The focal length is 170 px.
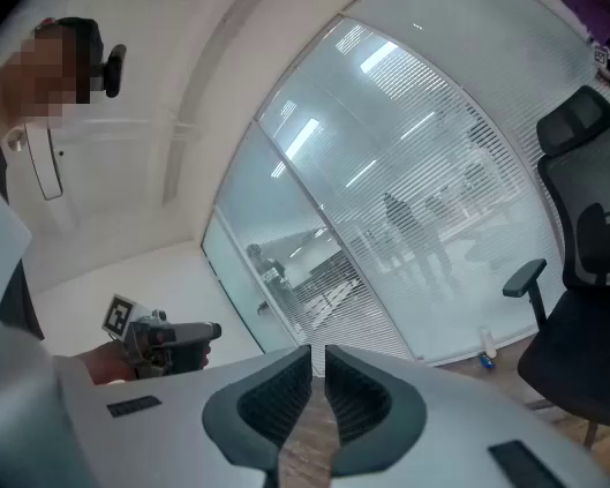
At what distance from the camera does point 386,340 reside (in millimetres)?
1045

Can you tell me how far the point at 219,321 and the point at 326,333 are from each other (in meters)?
1.60

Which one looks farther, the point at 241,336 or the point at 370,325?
the point at 241,336

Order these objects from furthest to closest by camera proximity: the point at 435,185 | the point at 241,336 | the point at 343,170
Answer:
1. the point at 241,336
2. the point at 343,170
3. the point at 435,185

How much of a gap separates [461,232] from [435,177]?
0.30m

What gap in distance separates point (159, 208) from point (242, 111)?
2.36 m

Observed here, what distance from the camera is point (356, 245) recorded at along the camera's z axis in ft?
3.40

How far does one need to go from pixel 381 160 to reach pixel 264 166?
911 mm

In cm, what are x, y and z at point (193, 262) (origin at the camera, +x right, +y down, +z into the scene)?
(-169.8, 25.4, 240.1)

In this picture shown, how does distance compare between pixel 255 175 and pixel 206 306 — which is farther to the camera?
pixel 206 306

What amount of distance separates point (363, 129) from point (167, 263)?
113.05 inches

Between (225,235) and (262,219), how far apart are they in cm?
76.5

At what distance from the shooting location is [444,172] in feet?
2.19

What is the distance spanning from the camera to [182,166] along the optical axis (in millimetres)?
2358

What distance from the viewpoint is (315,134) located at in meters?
1.03

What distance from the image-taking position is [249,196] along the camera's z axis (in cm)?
154.7

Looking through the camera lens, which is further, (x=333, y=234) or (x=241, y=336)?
(x=241, y=336)

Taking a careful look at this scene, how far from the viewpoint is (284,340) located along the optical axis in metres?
1.82

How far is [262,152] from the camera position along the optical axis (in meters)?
1.34

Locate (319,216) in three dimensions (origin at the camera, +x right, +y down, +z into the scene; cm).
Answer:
(9.8, -18.4, 114.6)

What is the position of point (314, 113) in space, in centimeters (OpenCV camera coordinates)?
(4.9, -84.5, 99.6)

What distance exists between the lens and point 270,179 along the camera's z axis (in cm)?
135.1

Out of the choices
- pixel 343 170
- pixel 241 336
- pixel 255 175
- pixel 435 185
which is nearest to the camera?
pixel 435 185
